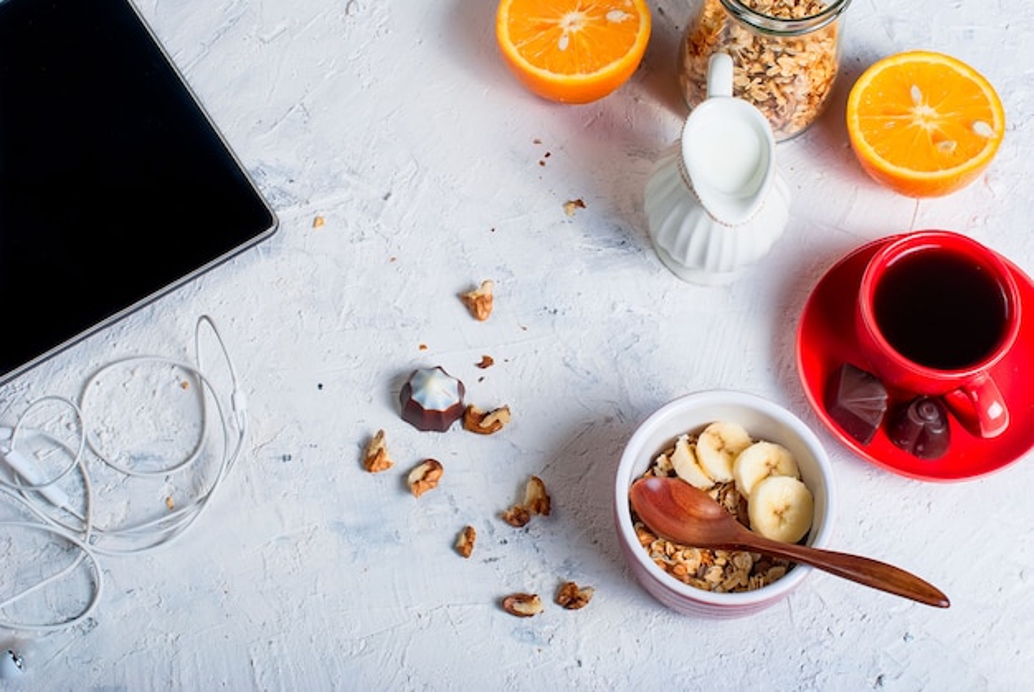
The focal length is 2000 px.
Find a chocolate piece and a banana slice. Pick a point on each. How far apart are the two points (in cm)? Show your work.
Chocolate piece: at (856, 402), depth ≈ 91.3 cm
Banana slice: at (780, 509), depth ≈ 89.8 cm
Offset across the image ≈ 6.0 cm
Depth offset = 91.3 − 89.8 = 1.5 cm
Straight-line distance = √(offset across the image² + depth offset²) = √(6.0² + 1.5²) = 6.2 cm
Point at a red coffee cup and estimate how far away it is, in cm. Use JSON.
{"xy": [940, 322], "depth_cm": 90.3}
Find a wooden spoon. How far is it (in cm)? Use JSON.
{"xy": [729, 534], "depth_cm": 88.3}
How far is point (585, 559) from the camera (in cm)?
92.9
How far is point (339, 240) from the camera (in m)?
0.978
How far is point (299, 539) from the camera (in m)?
0.938
